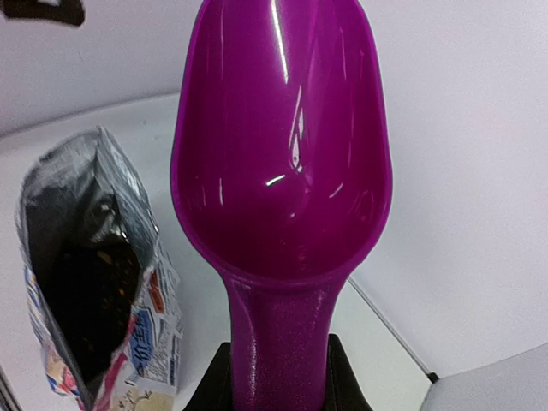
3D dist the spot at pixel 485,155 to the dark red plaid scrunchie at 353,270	Not found
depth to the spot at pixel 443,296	562 millimetres
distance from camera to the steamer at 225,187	Not in this picture
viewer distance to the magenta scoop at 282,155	96 millimetres
